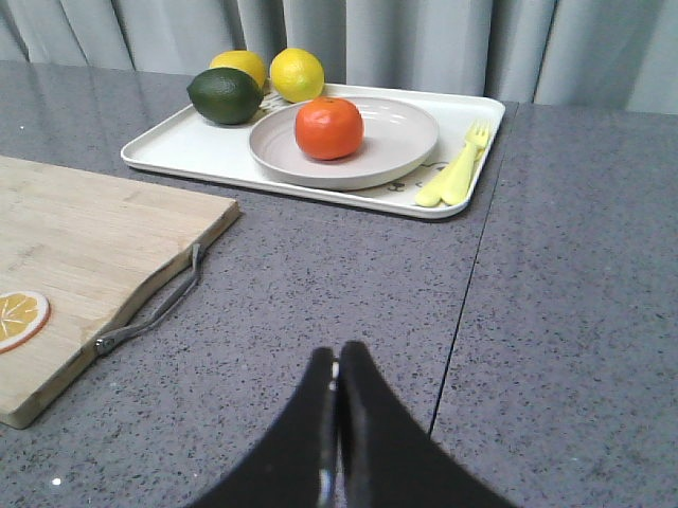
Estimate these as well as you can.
Input: Please compare point column 613, row 17 and point column 208, row 437 and say which is nearer to the camera.
1) point column 613, row 17
2) point column 208, row 437
Output: 2) point column 208, row 437
Input: closer one? point column 218, row 417 / point column 389, row 265
1) point column 218, row 417
2) point column 389, row 265
Output: 1) point column 218, row 417
Input: Estimate depth: point column 359, row 431.
1) 8 cm
2) 3 cm
3) 13 cm
4) 5 cm
Output: 1) 8 cm
Input: farther from camera: point column 146, row 461 or point column 376, row 448?
1) point column 146, row 461
2) point column 376, row 448
Output: 1) point column 146, row 461
